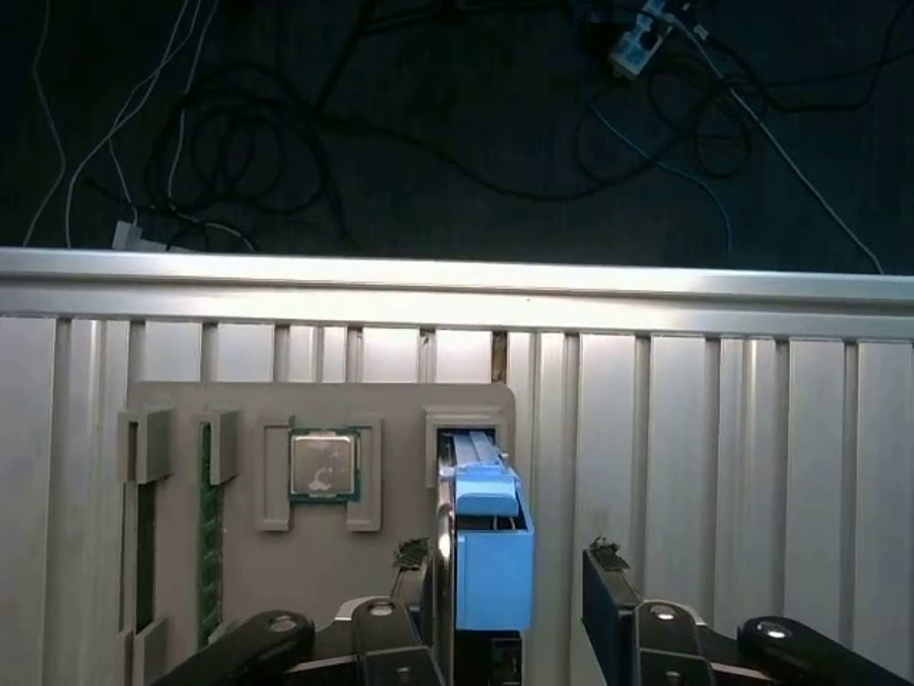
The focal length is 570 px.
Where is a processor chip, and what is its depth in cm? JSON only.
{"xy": [324, 456], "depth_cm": 28.7}
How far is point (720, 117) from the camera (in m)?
1.142
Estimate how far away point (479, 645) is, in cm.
15.4
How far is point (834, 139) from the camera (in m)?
1.149
